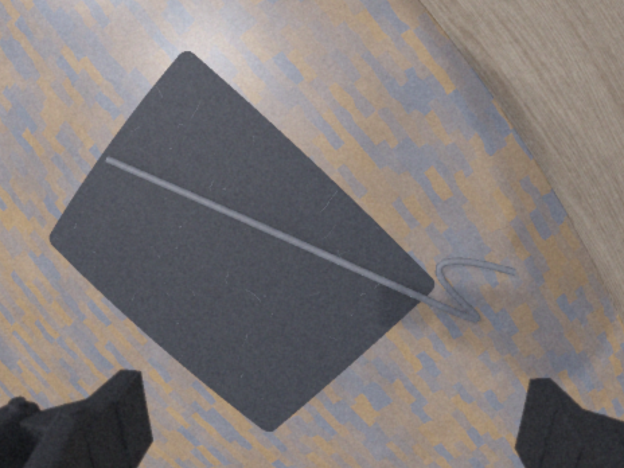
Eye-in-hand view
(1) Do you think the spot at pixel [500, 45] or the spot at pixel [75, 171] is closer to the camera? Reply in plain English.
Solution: I'd say the spot at pixel [75, 171].
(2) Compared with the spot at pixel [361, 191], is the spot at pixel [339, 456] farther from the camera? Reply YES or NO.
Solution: YES
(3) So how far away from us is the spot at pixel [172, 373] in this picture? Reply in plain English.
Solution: About 42.5 cm from the camera.
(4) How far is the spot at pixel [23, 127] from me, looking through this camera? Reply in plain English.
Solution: Roughly 38.0 cm.
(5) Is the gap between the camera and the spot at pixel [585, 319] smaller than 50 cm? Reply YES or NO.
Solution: YES
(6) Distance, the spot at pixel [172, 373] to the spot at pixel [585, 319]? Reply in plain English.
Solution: Looks like 40.0 cm.
